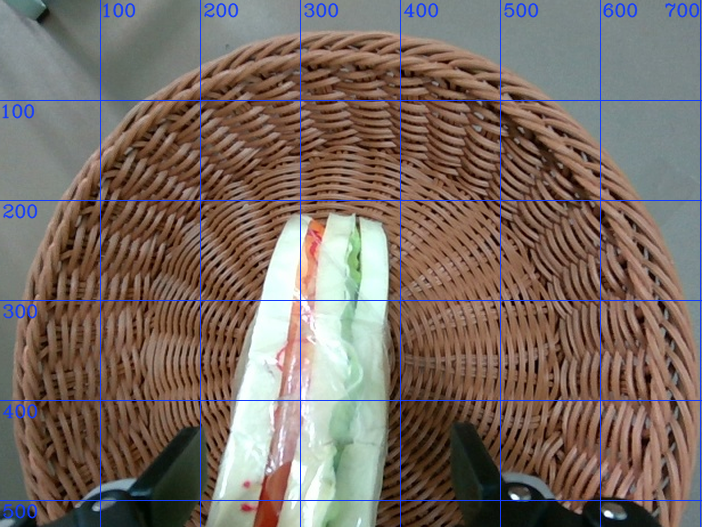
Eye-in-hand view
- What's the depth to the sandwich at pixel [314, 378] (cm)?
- 14.7 cm.
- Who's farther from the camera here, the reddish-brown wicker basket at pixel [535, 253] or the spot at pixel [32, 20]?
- The spot at pixel [32, 20].
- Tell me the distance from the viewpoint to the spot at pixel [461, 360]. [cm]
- 21.6 cm.
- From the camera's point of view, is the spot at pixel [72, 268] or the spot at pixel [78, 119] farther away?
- The spot at pixel [78, 119].
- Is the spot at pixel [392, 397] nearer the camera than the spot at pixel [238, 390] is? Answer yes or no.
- No.
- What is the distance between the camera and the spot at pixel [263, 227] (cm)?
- 23.7 cm.
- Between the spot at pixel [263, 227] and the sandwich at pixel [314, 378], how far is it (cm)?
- 11.2 cm.
